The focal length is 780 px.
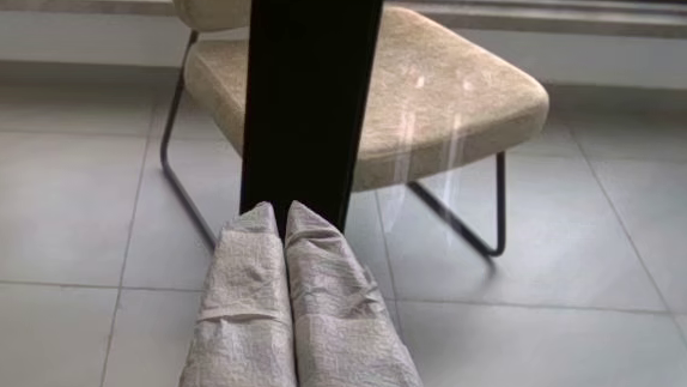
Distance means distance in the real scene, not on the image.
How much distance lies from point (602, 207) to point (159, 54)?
46.38 inches

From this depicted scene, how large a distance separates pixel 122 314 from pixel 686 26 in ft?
5.401

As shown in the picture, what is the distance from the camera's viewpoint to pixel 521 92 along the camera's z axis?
160.4cm

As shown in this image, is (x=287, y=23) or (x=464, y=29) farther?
(x=464, y=29)

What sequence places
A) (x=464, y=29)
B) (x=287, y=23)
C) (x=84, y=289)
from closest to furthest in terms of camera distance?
(x=287, y=23)
(x=84, y=289)
(x=464, y=29)

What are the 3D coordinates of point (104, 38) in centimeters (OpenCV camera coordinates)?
(-63.5, -40.6, 207.5)

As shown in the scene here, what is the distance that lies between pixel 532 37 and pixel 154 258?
3.849 ft

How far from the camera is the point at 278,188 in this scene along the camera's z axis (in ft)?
2.002

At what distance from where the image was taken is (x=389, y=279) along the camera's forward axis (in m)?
1.714

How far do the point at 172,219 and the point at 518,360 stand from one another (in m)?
0.797

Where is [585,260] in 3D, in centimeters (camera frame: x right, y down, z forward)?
(52.6, 15.8, 184.1)

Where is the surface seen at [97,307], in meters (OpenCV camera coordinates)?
(-0.501, 0.234, 1.537)

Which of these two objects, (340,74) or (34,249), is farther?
(34,249)

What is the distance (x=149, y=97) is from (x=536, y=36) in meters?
1.032

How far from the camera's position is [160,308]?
156.5cm

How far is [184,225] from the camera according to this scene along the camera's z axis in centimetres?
176.0

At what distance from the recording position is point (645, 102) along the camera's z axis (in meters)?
2.365

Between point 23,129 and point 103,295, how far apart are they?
617mm

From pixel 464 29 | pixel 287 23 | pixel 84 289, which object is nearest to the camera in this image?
pixel 287 23

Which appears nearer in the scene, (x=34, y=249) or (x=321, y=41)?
(x=321, y=41)

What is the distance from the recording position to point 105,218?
5.701 feet

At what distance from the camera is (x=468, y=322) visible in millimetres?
1655

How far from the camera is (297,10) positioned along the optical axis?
532 millimetres
